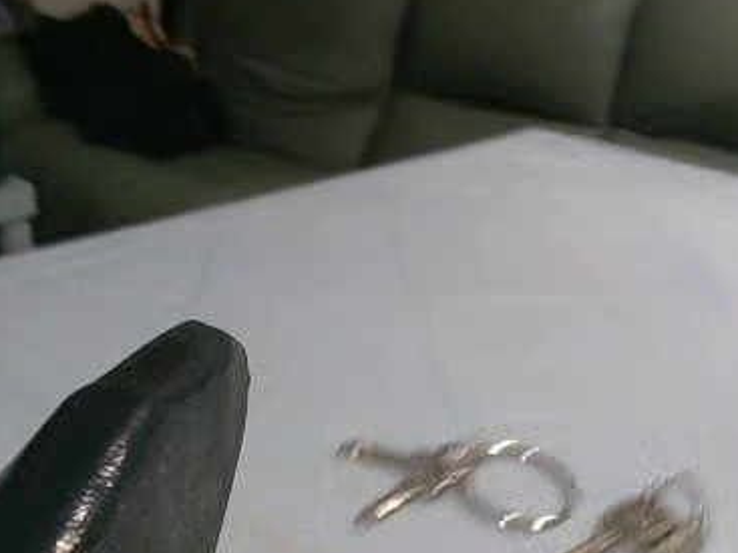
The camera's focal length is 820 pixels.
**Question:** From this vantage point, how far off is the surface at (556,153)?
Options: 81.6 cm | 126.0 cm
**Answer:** 81.6 cm

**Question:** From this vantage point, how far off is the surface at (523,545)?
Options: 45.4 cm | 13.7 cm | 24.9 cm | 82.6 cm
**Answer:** 24.9 cm

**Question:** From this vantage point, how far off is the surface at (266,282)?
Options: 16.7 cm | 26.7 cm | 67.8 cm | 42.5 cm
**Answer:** 42.5 cm

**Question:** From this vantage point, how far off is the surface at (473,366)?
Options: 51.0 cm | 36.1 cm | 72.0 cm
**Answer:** 36.1 cm

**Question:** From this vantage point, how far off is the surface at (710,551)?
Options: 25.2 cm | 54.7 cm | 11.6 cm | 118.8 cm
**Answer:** 25.2 cm

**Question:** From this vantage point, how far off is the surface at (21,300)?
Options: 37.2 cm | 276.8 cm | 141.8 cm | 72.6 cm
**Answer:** 37.2 cm

